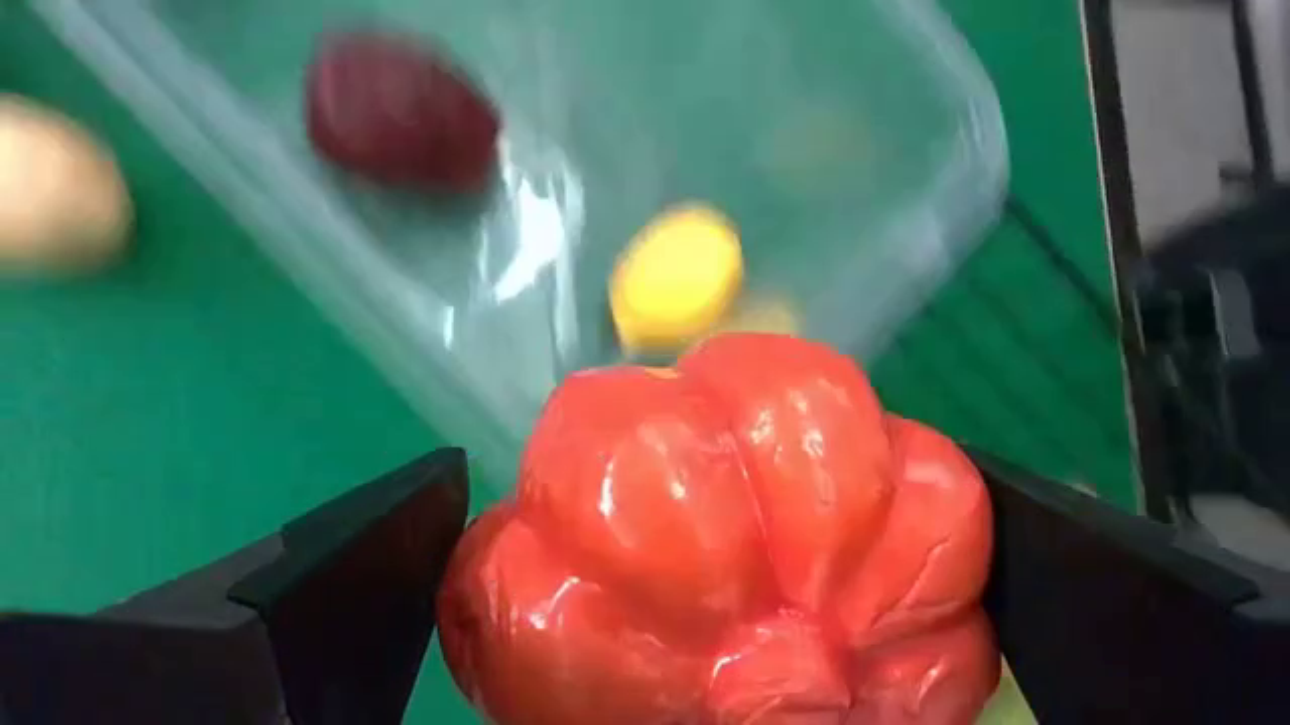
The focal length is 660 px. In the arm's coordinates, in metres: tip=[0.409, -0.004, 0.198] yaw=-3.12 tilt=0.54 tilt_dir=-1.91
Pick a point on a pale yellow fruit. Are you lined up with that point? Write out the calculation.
Pale yellow fruit: at (65, 198)
Going straight down, the gripper lands at: (709, 481)
Gap right in the picture ~ -0.193 m
Gap up in the picture ~ 0.098 m
Picture right, in the arm's axes = (cos(yaw), sin(yaw)) = (cos(-3.12), sin(-3.12)) = (-1.000, -0.022)
Picture up, in the arm's axes = (-sin(yaw), cos(yaw)) = (0.022, -1.000)
Move = gap right * picture right + gap up * picture up = -0.193 * (-1.000, -0.022) + 0.098 * (0.022, -1.000) = (0.195, -0.094) m
New position = tip + move = (0.409, -0.004) + (0.195, -0.094) = (0.604, -0.098) m
Length of the move = sqrt(0.195**2 + (-0.094)**2) = 0.216 m
Lined up (within 0.02 m)? 0.216 >= 0.02, so no
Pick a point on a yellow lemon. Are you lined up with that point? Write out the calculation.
Yellow lemon: at (678, 272)
Going straight down, the gripper lands at: (709, 481)
Gap right in the picture ~ 0.036 m (measured parallel to the ground, though from here the point appears left of the landing spot)
Gap up in the picture ~ 0.086 m
Picture right, in the arm's axes = (cos(yaw), sin(yaw)) = (cos(-3.12), sin(-3.12)) = (-1.000, -0.022)
Picture up, in the arm's axes = (-sin(yaw), cos(yaw)) = (0.022, -1.000)
Move = gap right * picture right + gap up * picture up = 0.036 * (-1.000, -0.022) + 0.086 * (0.022, -1.000) = (-0.034, -0.087) m
New position = tip + move = (0.409, -0.004) + (-0.034, -0.087) = (0.375, -0.091) m
Length of the move = sqrt((-0.034)**2 + (-0.087)**2) = 0.093 m
Lined up (within 0.02 m)? 0.093 >= 0.02, so no
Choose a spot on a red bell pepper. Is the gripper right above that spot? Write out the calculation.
Red bell pepper: at (718, 574)
Going straight down, the gripper lands at: (709, 481)
Gap right in the picture ~ -0.009 m
Gap up in the picture ~ -0.010 m
Picture right, in the arm's axes = (cos(yaw), sin(yaw)) = (cos(-3.12), sin(-3.12)) = (-1.000, -0.022)
Picture up, in the arm's axes = (-sin(yaw), cos(yaw)) = (0.022, -1.000)
Move = gap right * picture right + gap up * picture up = -0.009 * (-1.000, -0.022) + (-0.010) * (0.022, -1.000) = (0.009, 0.010) m
New position = tip + move = (0.409, -0.004) + (0.009, 0.010) = (0.418, 0.006) m
Length of the move = sqrt(0.009**2 + 0.010**2) = 0.013 m
Lined up (within 0.02 m)? 0.013 < 0.02, so yes
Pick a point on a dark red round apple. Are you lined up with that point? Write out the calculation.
Dark red round apple: at (400, 121)
Going straight down, the gripper lands at: (709, 481)
Gap right in the picture ~ -0.078 m
Gap up in the picture ~ 0.133 m
Picture right, in the arm's axes = (cos(yaw), sin(yaw)) = (cos(-3.12), sin(-3.12)) = (-1.000, -0.022)
Picture up, in the arm's axes = (-sin(yaw), cos(yaw)) = (0.022, -1.000)
Move = gap right * picture right + gap up * picture up = -0.078 * (-1.000, -0.022) + 0.133 * (0.022, -1.000) = (0.081, -0.131) m
New position = tip + move = (0.409, -0.004) + (0.081, -0.131) = (0.490, -0.135) m
Length of the move = sqrt(0.081**2 + (-0.131)**2) = 0.154 m
Lined up (within 0.02 m)? 0.154 >= 0.02, so no
